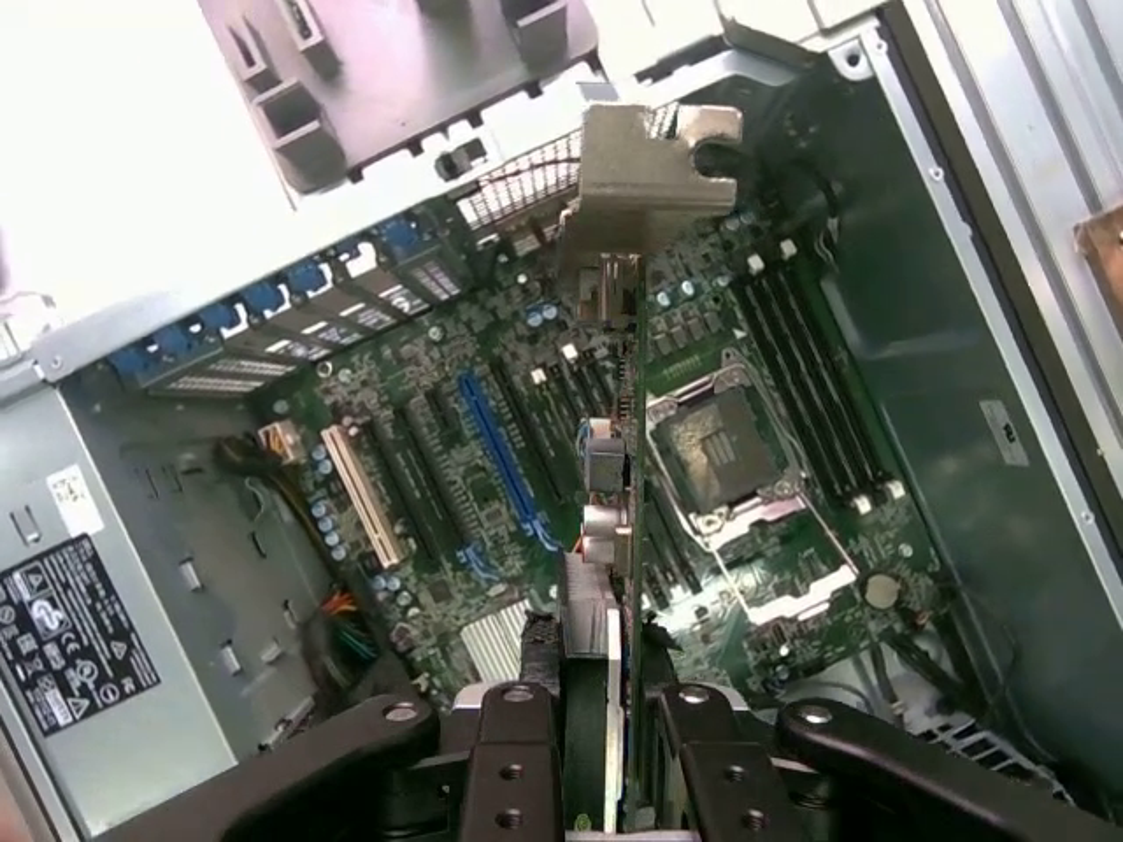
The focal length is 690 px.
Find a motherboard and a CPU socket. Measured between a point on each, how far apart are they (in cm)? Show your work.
Motherboard: pixel (434, 439), depth ~ 40.1 cm
CPU socket: pixel (723, 451), depth ~ 39.7 cm
Offset across the image ~ 16.7 cm
Depth offset = 40.1 - 39.7 = 0.4 cm
Total distance = sqrt(offset across the image**2 + depth offset**2) = sqrt(16.7**2 + 0.4**2) = 16.7 cm
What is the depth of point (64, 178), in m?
0.42
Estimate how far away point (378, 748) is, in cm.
9.0
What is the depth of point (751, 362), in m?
0.40
